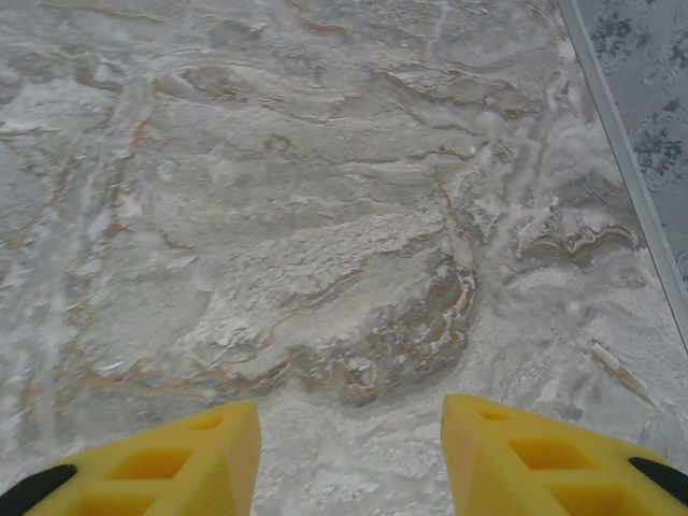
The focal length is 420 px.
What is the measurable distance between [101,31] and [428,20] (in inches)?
8.23

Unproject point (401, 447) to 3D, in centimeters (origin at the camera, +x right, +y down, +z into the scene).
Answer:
(2.9, 9.7, 21.3)

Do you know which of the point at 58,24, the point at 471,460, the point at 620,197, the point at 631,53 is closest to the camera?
the point at 471,460

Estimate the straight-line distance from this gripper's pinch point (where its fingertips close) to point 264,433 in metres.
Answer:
0.13

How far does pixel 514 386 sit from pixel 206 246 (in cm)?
18.5

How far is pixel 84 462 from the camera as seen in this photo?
6.6 centimetres

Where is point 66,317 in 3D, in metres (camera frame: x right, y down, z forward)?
(-0.133, 0.028, 0.198)

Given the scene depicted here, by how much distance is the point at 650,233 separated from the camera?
28.2 centimetres

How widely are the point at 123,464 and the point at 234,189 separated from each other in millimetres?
181

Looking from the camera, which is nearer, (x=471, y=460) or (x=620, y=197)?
(x=471, y=460)

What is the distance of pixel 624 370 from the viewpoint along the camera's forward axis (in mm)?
251

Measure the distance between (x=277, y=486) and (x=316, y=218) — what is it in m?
0.14

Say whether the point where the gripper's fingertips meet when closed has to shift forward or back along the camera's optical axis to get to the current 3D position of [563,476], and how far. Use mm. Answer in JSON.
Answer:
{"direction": "back", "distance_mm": 35}

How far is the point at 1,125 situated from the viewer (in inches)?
8.48

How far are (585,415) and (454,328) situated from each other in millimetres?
91

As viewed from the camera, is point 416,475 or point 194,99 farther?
point 194,99

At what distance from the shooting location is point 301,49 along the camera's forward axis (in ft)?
0.87

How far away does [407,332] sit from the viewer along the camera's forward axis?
23.0cm

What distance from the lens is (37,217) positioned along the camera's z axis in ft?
0.68

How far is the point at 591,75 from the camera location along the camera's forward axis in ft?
1.02

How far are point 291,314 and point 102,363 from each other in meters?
0.09

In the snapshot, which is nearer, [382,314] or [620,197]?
[382,314]

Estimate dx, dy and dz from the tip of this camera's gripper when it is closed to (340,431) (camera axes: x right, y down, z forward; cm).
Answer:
(-0.4, 5.1, 11.6)

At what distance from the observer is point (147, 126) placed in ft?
0.76

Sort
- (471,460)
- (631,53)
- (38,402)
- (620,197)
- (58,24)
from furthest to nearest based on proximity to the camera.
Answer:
1. (631,53)
2. (620,197)
3. (58,24)
4. (38,402)
5. (471,460)

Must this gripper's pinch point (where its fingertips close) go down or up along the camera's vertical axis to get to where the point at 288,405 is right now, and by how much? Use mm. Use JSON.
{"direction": "down", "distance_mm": 38}

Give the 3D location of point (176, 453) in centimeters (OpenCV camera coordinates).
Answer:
(-2.9, 3.3, 7.0)
